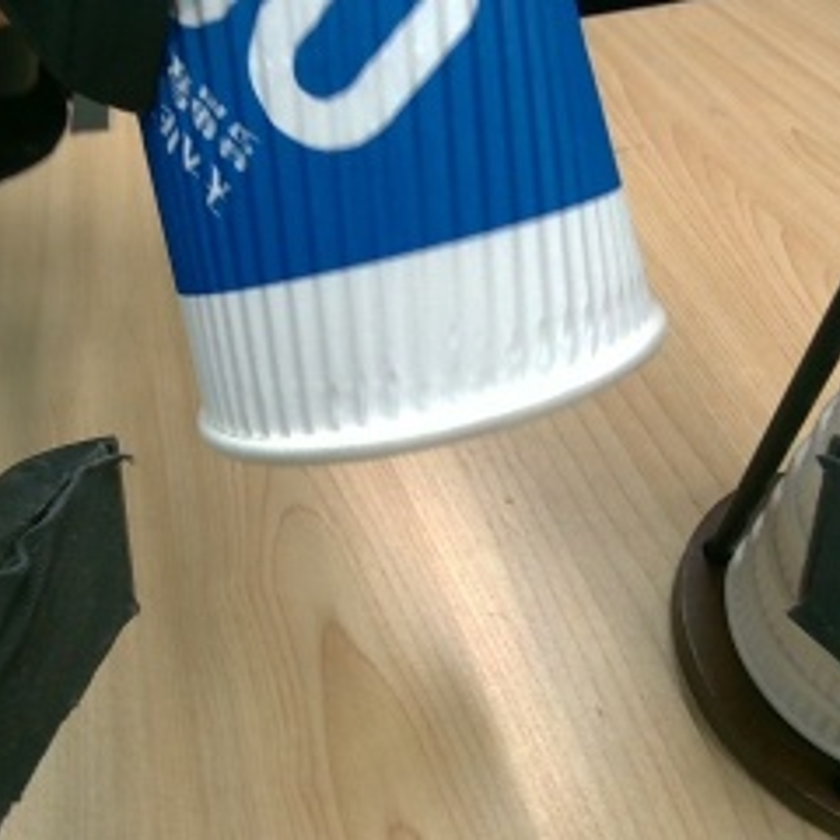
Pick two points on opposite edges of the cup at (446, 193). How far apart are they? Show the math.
True size ~ 6.1 cm
Edge pixels: (169, 248), (615, 160)
Size in the image = sqrt((615 - 169)**2 + (248 - 160)**2) = 455 px
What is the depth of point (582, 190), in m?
0.094
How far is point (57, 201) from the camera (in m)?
0.364
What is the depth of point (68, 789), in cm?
18.8
